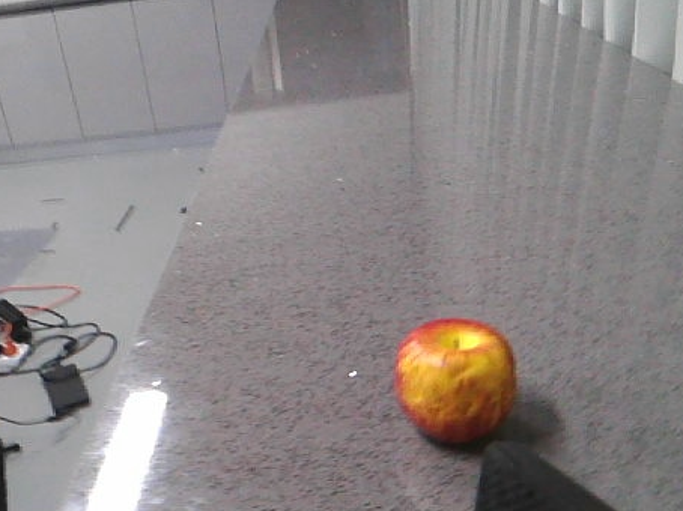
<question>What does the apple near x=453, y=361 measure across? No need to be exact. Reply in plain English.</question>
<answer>The apple near x=453, y=361 measures 3 inches across.</answer>
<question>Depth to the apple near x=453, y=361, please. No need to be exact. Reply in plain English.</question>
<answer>The apple near x=453, y=361 is at a depth of 17 inches.</answer>
